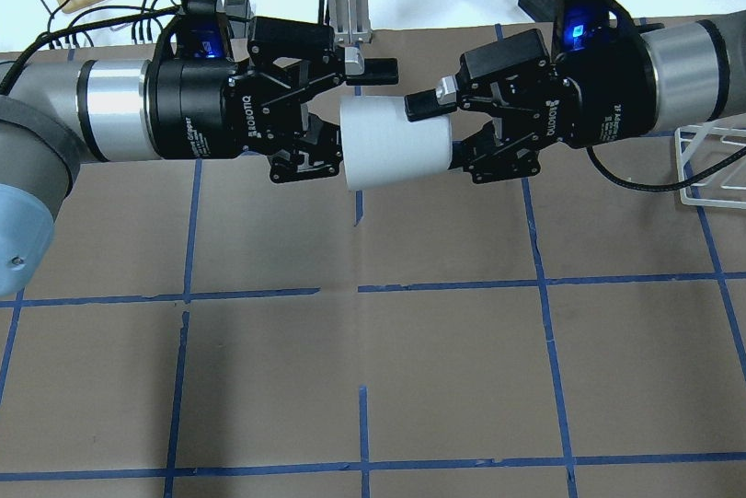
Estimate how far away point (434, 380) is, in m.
0.83
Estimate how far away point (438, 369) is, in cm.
83.3
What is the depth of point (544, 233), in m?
0.91
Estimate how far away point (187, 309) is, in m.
0.89
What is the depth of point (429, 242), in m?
0.91
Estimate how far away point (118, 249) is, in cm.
93.4
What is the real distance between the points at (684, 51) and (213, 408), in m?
0.64
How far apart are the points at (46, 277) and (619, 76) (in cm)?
78.7
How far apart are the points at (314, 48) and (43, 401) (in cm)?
62.9
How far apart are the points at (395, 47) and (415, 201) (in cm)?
29.7
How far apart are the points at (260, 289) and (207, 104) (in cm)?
45.3
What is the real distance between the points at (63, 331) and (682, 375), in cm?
81.7
